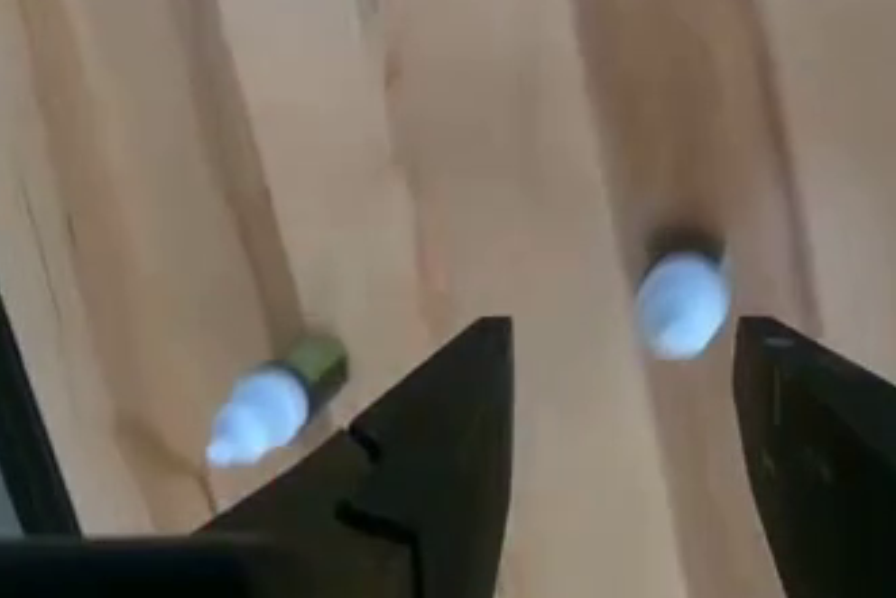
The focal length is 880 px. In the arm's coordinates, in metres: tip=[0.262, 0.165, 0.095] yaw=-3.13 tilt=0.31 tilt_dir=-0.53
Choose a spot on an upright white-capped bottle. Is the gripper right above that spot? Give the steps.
Upright white-capped bottle: at (680, 299)
Where the gripper would land: (717, 194)
Offset right in the image ≈ -0.005 m
Offset up in the image ≈ -0.018 m
Image right, in the arm's axes = (cos(yaw), sin(yaw)) = (cos(-3.13), sin(-3.13)) = (-1.000, -0.012)
Image up, in the arm's axes = (-sin(yaw), cos(yaw)) = (0.012, -1.000)
Move = offset right · image right + offset up · image up = -0.005 · (-1.000, -0.012) + (-0.018) · (0.012, -1.000) = (0.005, 0.018) m
Target = tip + move = (0.262, 0.165) + (0.005, 0.018) = (0.267, 0.183) m
Distance to move = √(0.005² + 0.018²) = 0.019 m
Lined up (within 0.02 m)? 0.019 < 0.02, so yes
